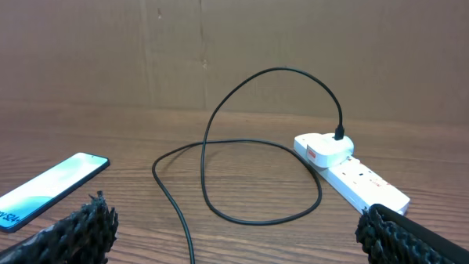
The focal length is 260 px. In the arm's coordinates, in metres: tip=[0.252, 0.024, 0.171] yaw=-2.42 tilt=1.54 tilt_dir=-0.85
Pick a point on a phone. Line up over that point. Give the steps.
Phone: pixel (36, 195)
Where the gripper would land: below the image
Error right in the image ≈ -0.291 m
Error up in the image ≈ 0.200 m
Image right, in the arm's axes = (cos(yaw), sin(yaw)) = (cos(-2.42), sin(-2.42)) = (-0.751, -0.661)
Image up, in the arm's axes = (-sin(yaw), cos(yaw)) = (0.661, -0.751)
Move = error right × image right + error up × image up = -0.291 × (-0.751, -0.661) + 0.200 × (0.661, -0.751) = (0.351, 0.042) m
Target = tip + move = (0.252, 0.024) + (0.351, 0.042) = (0.603, 0.066) m
Distance to move = √(0.351² + 0.042²) = 0.354 m
Lined up before moving (within 0.02 m)? 0.354 ≥ 0.02, so no
